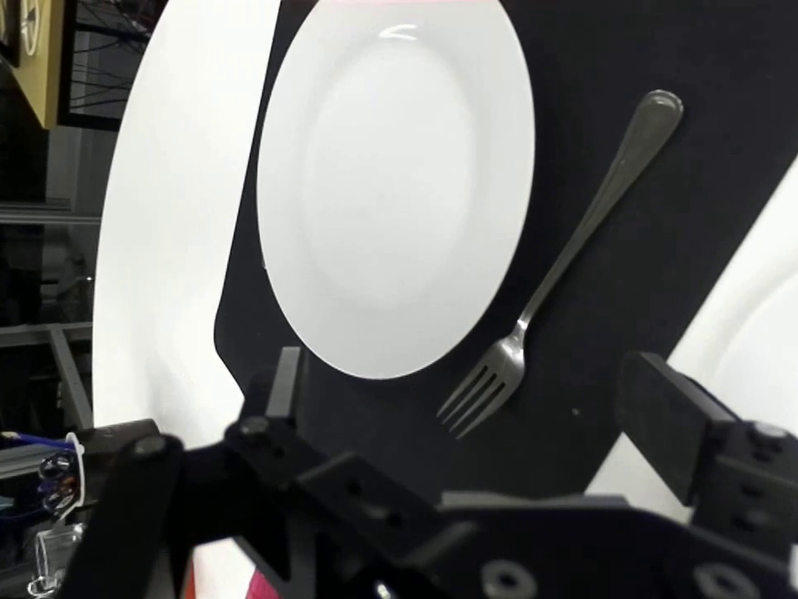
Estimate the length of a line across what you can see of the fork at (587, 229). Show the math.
True size: about 18.4 cm
Opposite edges: (461, 424), (675, 96)
Apparent size = sqrt((675 - 461)^2 + (424 - 96)^2) = 392 px
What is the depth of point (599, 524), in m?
0.08
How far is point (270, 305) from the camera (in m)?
0.48
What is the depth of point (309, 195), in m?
0.41
